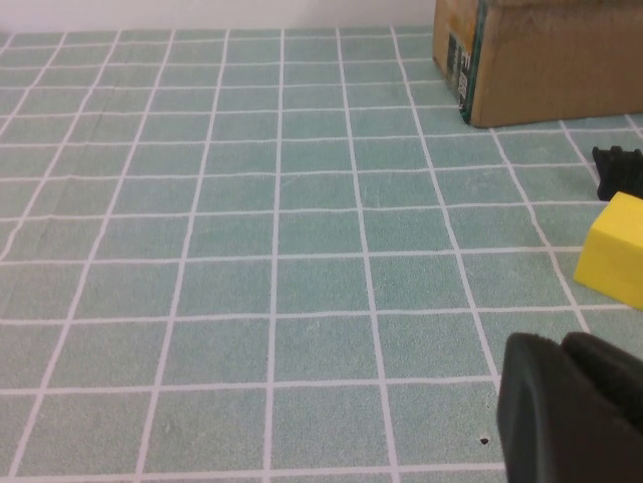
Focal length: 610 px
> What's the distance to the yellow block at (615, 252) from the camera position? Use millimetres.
282
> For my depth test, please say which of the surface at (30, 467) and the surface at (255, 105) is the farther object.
surface at (255, 105)
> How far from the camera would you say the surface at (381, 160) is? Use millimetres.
388
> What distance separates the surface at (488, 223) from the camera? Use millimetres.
340
